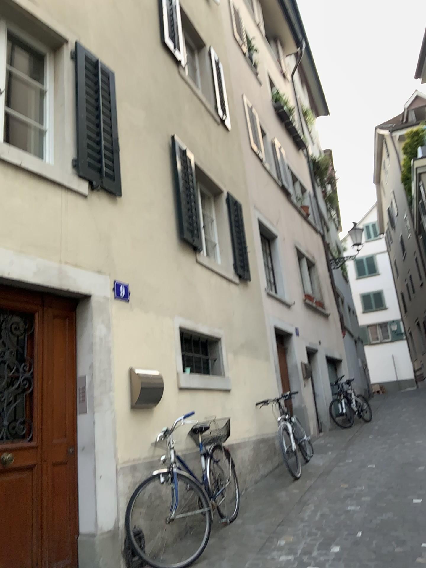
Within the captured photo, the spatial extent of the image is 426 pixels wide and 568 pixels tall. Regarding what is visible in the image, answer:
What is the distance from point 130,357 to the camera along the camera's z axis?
4.07 m

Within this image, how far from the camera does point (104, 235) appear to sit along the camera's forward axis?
162 inches

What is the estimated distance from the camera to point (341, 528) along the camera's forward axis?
3.94 m

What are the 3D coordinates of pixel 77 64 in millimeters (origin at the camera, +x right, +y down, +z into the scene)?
(-1232, -1973, 4305)

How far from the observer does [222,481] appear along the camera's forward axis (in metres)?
4.53

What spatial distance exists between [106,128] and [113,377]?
225 cm

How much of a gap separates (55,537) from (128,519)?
53 cm

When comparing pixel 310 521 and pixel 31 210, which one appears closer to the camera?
pixel 31 210

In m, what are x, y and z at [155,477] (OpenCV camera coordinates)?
(-0.46, 1.52, 3.72)

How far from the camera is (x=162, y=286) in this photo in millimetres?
4859

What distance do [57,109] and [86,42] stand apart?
0.84 metres

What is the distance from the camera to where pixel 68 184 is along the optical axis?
3.83 meters

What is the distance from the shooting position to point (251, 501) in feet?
16.3

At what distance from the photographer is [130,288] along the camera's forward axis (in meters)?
4.33

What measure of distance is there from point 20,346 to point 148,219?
1.98 metres

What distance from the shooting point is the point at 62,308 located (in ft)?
12.3

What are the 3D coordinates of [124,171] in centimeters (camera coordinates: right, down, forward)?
(-86, -107, 457)

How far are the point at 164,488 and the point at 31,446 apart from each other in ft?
3.92

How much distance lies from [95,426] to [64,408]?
27cm
